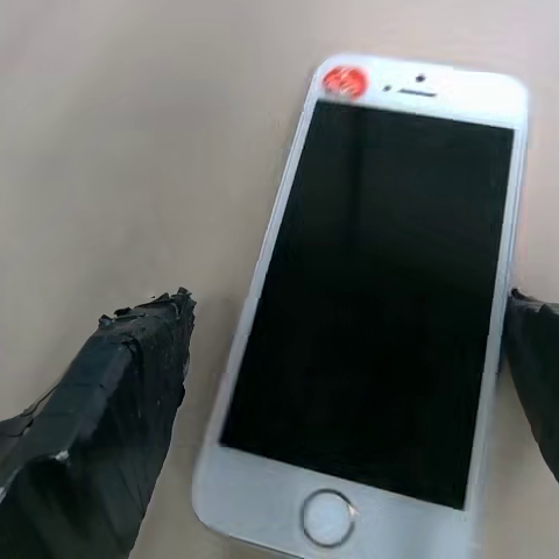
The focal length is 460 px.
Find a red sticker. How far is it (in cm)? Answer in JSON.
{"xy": [344, 80], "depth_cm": 12.2}
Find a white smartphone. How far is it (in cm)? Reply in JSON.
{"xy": [344, 451], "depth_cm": 9.0}
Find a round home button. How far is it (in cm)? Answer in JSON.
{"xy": [328, 512], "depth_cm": 8.6}
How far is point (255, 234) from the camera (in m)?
0.115
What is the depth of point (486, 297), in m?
0.098
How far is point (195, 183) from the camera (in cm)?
12.2
